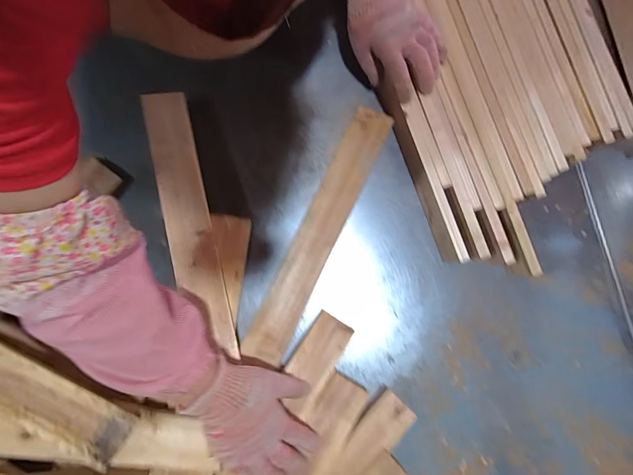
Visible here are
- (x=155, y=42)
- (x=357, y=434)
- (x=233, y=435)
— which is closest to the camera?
(x=155, y=42)

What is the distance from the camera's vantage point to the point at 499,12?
1.752 feet

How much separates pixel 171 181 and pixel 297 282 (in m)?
0.23

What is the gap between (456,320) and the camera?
1.680 feet

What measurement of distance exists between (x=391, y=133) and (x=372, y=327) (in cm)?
30.7

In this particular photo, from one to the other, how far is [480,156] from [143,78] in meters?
0.52

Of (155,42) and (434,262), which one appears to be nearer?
(155,42)

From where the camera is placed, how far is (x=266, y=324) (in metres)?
0.48

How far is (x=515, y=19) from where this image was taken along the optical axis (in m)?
0.54

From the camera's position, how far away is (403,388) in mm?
498

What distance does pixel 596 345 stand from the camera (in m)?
0.50

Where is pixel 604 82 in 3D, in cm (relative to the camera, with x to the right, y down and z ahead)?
(44.1, -23.8, 52.1)

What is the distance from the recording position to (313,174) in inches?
21.40

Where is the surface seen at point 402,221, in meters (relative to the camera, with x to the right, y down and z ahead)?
(0.136, -0.025, 0.536)

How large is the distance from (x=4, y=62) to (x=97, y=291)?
198 mm

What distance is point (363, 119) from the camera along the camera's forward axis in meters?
0.54

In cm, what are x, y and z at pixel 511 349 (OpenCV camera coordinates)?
(28.9, 16.6, 50.4)

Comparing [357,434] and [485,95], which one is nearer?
[357,434]

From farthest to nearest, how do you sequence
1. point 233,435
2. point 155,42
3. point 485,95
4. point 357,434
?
1. point 485,95
2. point 357,434
3. point 233,435
4. point 155,42

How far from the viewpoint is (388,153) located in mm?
549

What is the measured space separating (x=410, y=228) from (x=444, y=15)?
0.33 m

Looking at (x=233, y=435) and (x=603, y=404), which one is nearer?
(x=233, y=435)

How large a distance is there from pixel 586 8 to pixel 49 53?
2.360 ft
